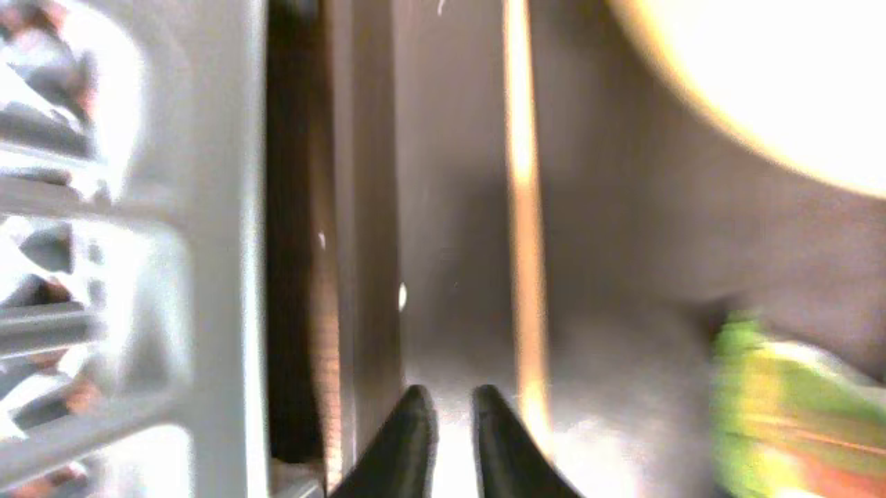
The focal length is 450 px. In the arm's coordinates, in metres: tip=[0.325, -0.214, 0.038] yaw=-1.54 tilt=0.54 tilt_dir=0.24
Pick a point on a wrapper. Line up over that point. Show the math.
Wrapper: pixel (789, 403)
Where the gripper would land: (460, 370)
Offset right in the picture ≈ 0.086 m
Offset up in the picture ≈ -0.004 m
Picture right, in the arm's axes = (cos(yaw), sin(yaw)) = (cos(-1.54), sin(-1.54)) = (0.031, -1.000)
Picture up, in the arm's axes = (-sin(yaw), cos(yaw)) = (1.000, 0.031)
Move = offset right × picture right + offset up × picture up = 0.086 × (0.031, -1.000) + (-0.004) × (1.000, 0.031) = (-0.001, -0.086) m
New position = tip + move = (0.325, -0.214) + (-0.001, -0.086) = (0.324, -0.300) m
Length of the move = √((-0.001)² + (-0.086)²) = 0.086 m
Lined up before moving (within 0.02 m)? 0.086 ≥ 0.02, so no
